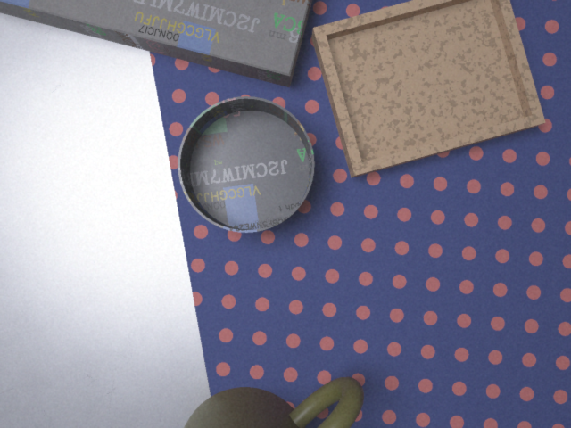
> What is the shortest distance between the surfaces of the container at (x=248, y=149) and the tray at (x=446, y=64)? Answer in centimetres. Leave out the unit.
2
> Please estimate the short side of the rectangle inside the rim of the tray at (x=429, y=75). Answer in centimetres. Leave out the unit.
7
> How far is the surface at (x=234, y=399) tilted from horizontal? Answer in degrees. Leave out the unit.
88
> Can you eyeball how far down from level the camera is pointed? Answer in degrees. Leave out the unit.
89
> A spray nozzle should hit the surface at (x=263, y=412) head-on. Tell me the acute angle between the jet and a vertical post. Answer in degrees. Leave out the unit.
88
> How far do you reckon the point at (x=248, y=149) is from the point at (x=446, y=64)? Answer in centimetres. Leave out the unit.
12
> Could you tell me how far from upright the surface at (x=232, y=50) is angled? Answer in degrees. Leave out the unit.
90
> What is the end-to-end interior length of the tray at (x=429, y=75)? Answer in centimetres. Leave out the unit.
9
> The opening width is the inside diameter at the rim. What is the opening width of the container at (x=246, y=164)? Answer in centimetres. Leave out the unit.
6
